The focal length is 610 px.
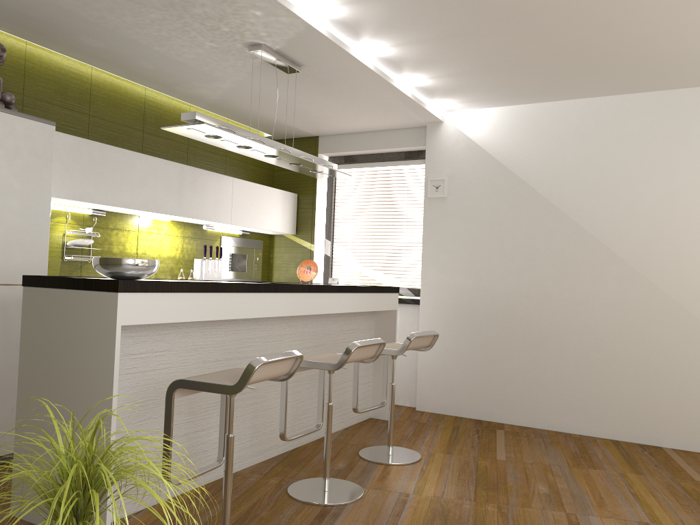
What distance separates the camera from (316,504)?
3.14m

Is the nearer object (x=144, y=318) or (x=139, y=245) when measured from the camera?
(x=144, y=318)

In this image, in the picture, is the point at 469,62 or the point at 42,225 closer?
the point at 42,225

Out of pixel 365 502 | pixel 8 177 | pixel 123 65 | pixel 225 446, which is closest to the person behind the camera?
pixel 225 446

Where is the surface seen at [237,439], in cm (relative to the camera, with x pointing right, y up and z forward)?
(-67, -106, 363)

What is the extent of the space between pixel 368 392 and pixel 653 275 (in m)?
2.46

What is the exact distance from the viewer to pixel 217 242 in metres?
5.84

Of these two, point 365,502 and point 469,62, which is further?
point 469,62

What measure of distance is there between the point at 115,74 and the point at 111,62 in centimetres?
28

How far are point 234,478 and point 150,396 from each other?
0.83 metres

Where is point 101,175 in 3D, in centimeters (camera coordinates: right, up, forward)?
(-174, 61, 426)

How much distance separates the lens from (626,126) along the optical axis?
4845 mm

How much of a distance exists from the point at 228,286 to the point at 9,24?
224 cm

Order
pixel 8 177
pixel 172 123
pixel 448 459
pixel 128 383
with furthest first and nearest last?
pixel 172 123 → pixel 448 459 → pixel 8 177 → pixel 128 383

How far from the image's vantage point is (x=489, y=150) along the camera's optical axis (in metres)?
5.37

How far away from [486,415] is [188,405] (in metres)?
2.94

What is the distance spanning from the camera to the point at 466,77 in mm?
4623

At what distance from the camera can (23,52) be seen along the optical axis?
4084 millimetres

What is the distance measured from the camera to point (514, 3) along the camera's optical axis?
3.38 metres

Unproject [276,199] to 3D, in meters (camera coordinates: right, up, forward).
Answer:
(-0.74, 0.63, 6.10)

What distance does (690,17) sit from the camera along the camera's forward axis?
3462mm

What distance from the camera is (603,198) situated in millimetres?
4902

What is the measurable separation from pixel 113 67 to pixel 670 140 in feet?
14.0
